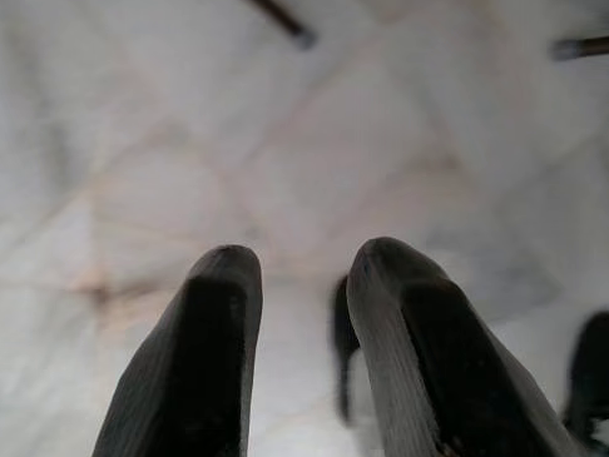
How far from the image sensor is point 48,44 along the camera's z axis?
693 millimetres

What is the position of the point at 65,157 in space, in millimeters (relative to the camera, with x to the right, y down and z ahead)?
(-317, -95, 650)

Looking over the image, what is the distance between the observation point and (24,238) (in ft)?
2.09

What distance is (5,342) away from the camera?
0.62 metres

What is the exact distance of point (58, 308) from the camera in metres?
0.62

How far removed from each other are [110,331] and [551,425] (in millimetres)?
626

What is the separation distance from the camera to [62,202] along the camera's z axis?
0.64 metres

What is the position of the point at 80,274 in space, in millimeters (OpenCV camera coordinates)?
(-283, 58, 621)

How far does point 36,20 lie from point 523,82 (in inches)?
27.90

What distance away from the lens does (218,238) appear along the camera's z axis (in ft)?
2.04

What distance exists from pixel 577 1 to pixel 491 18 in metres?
0.13

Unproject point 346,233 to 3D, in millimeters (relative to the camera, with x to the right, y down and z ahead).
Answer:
(51, 5, 628)

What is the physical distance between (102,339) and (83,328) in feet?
0.09

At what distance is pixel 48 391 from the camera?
0.61 metres

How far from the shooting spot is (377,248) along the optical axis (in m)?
0.09

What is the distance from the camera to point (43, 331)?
618mm

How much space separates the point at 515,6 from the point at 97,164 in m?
0.64

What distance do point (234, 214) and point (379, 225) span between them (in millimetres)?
179
